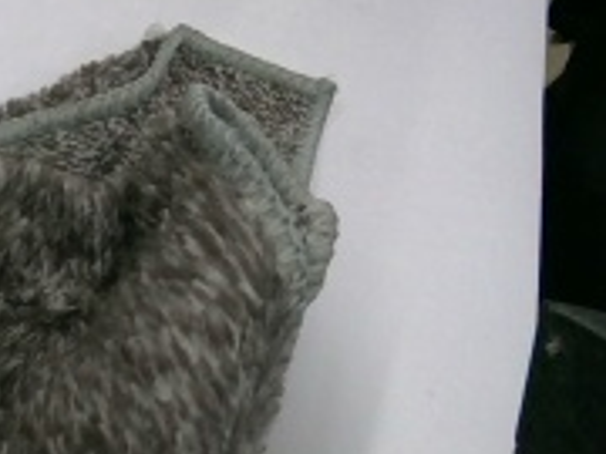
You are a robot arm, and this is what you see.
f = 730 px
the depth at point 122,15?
~0.215 meters
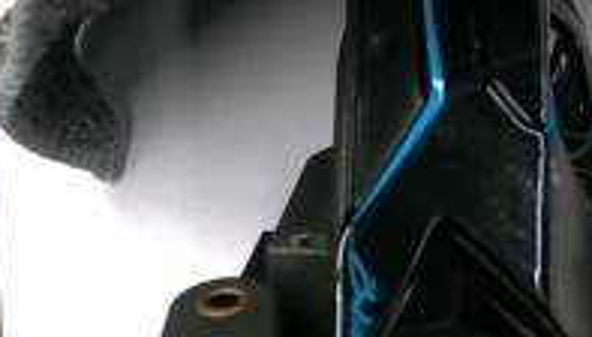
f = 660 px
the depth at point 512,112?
~0.076 meters
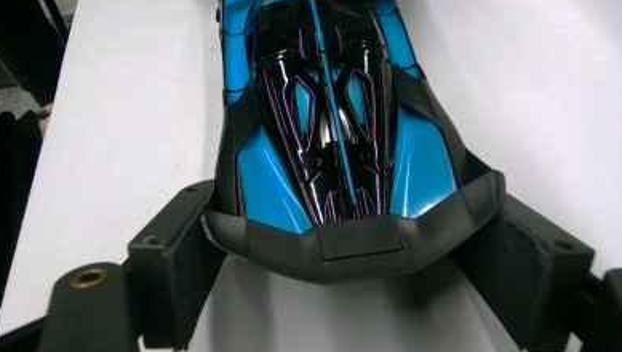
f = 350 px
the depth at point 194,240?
~0.069 meters
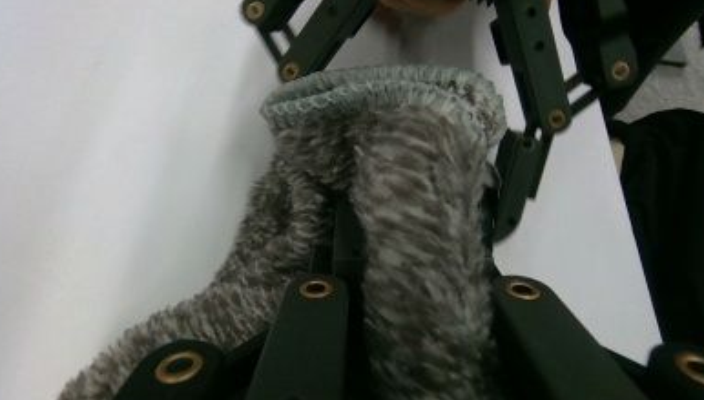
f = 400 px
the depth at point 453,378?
~0.067 meters
